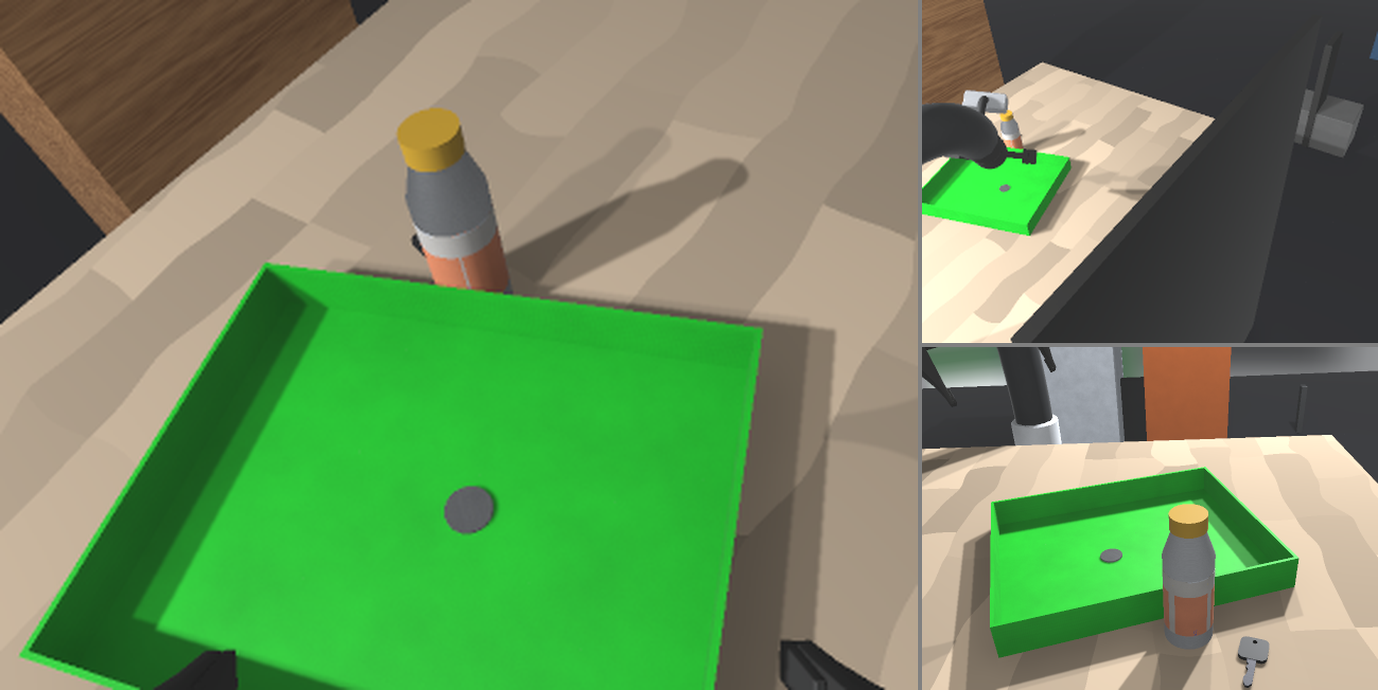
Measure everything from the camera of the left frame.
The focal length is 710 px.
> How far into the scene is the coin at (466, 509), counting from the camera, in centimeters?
About 34.4 cm from the camera.
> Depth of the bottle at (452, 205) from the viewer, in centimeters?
The camera is 35.0 cm from the bottle at (452, 205).
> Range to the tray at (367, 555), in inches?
Looks like 13.5 in.
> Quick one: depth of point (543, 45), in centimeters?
About 57.6 cm from the camera.
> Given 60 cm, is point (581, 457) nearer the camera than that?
yep
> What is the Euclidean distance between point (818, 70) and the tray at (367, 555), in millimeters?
About 446 mm, straight-line.
